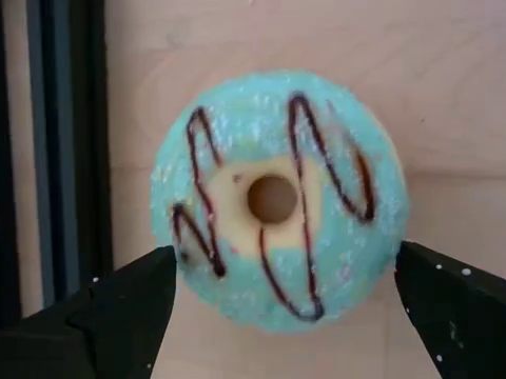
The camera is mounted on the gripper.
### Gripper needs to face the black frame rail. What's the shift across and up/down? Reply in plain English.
Go 9.1 cm left and 2.1 cm up.

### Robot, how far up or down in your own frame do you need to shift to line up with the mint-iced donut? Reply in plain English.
1.7 cm up in the wrist view.

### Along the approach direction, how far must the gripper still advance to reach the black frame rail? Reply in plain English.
Still 4.2 cm.

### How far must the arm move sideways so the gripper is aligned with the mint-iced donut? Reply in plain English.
It comes to 0.3 cm left.

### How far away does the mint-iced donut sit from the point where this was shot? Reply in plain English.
The camera is 10.6 cm from the mint-iced donut.

